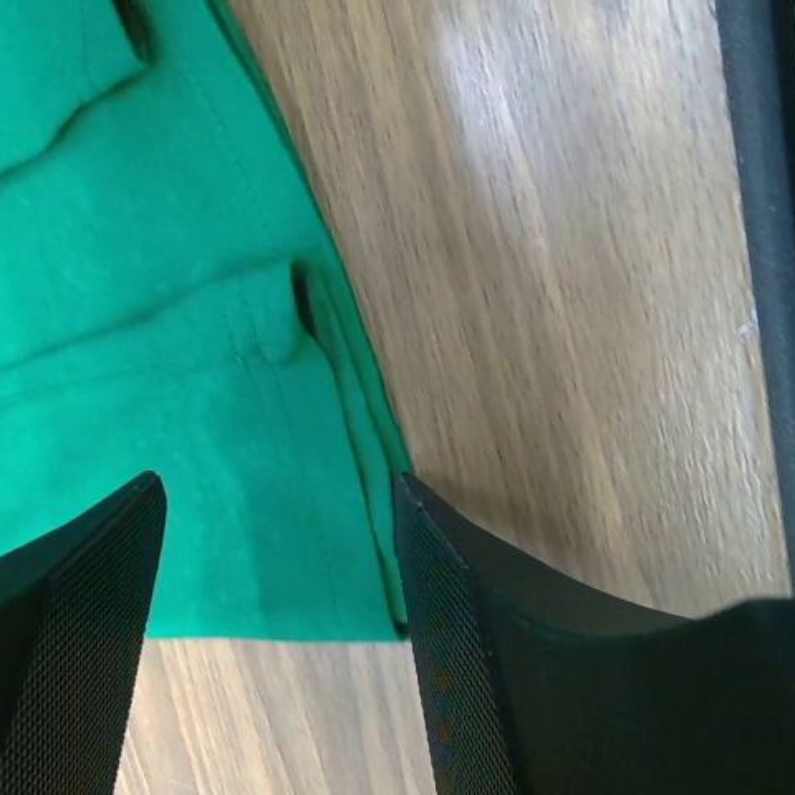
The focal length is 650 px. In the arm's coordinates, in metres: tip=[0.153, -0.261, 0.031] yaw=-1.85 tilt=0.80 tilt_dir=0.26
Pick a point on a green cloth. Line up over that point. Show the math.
Green cloth: at (78, 318)
Spot straight below the gripper: (305, 469)
Error right in the image ≈ -0.073 m
Error up in the image ≈ 0.035 m
Image right, in the arm's axes = (cos(yaw), sin(yaw)) = (cos(-1.85), sin(-1.85)) = (-0.276, -0.961)
Image up, in the arm's axes = (-sin(yaw), cos(yaw)) = (0.961, -0.276)
Move = error right * image right + error up * image up = -0.073 * (-0.276, -0.961) + 0.035 * (0.961, -0.276) = (0.054, 0.060) m
New position = tip + move = (0.153, -0.261) + (0.054, 0.060) = (0.207, -0.201) m
Length of the move = sqrt(0.054^2 + 0.060^2) = 0.081 m
Lined up to begin with (within 0.02 m)? 0.081 >= 0.02, so no
